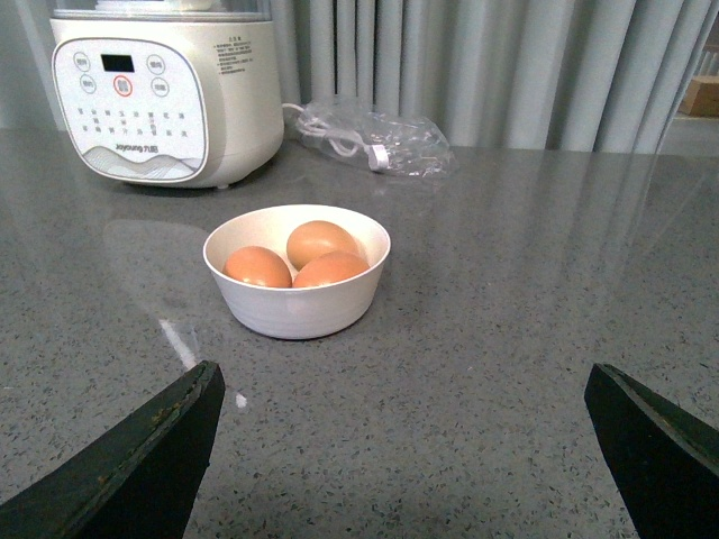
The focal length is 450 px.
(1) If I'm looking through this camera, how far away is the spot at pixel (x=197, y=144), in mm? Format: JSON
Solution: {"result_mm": 430}
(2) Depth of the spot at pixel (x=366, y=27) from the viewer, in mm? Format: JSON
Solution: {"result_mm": 611}
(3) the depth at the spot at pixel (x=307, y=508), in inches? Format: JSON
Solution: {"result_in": 7.3}
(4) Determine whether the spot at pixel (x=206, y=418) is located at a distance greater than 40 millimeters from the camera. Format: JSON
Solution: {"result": true}
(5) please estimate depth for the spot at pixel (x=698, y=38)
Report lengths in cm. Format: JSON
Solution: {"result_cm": 57.8}
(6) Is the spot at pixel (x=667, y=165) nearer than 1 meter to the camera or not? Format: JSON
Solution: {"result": true}
